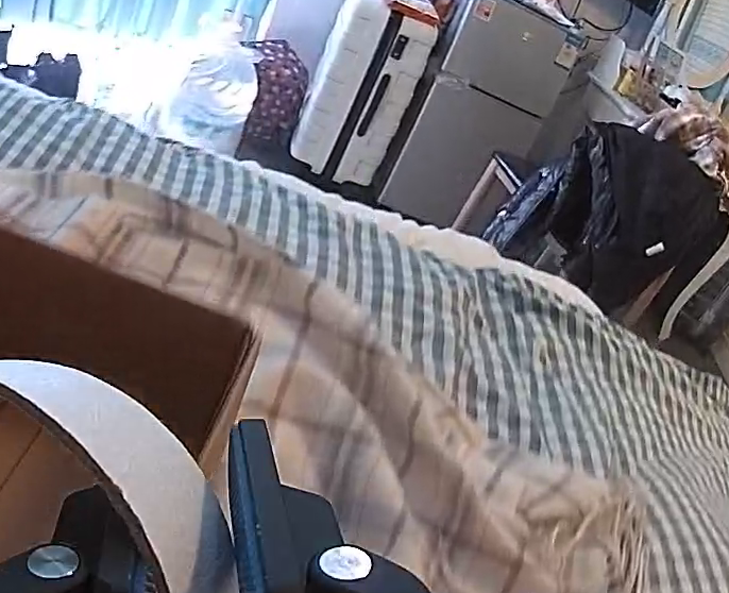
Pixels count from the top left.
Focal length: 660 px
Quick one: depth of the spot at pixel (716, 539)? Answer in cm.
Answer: around 45.9 centimetres
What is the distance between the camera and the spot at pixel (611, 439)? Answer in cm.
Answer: around 54.7 centimetres
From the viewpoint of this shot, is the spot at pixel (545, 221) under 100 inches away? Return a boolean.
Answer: true
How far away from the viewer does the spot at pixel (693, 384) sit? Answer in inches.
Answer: around 28.7 inches
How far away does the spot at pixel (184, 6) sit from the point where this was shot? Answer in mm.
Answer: around 2210 millimetres
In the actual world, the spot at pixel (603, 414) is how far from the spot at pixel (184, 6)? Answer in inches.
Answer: around 86.6 inches
